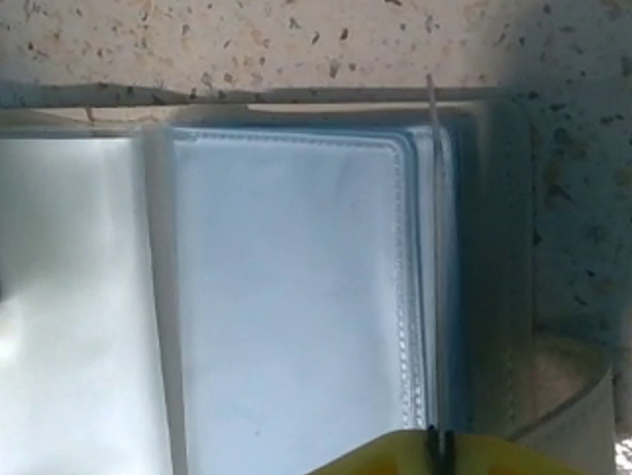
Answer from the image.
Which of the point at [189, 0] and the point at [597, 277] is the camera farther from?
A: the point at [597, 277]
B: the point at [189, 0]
B: the point at [189, 0]

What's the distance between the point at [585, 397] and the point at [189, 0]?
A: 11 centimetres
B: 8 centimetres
A: 11 centimetres

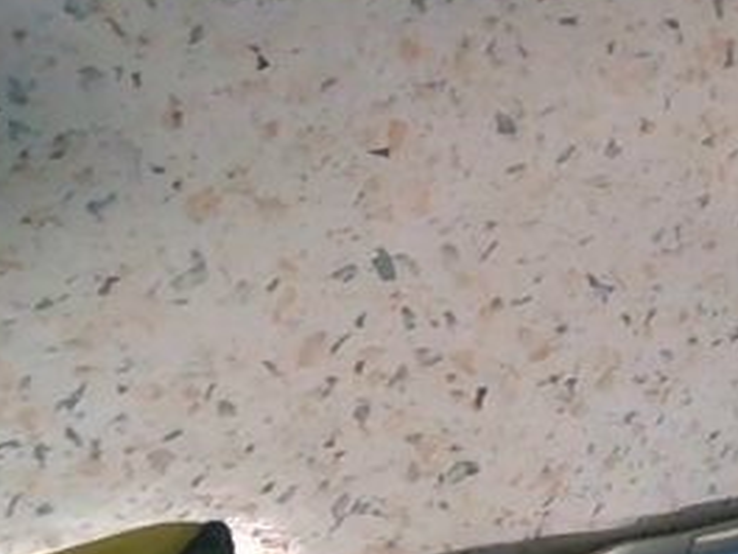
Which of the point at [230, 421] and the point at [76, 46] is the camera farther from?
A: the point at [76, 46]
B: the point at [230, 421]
B: the point at [230, 421]

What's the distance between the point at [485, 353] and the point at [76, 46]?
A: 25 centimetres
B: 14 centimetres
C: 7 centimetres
C: 7 centimetres

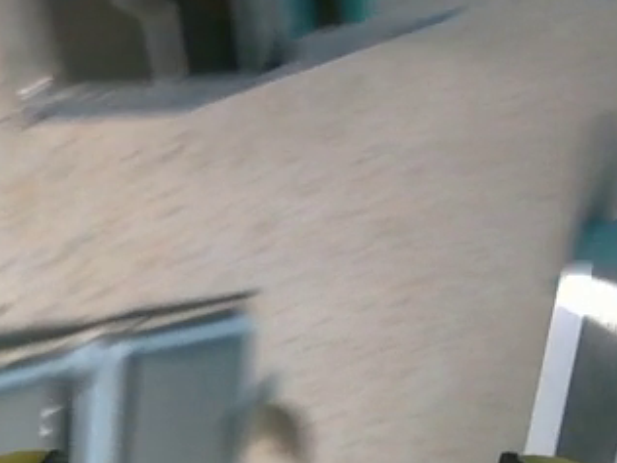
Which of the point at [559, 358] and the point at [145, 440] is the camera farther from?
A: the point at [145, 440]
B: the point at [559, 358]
A: the point at [145, 440]

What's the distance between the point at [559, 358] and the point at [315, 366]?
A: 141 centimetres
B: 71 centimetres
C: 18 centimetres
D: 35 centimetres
C: 18 centimetres

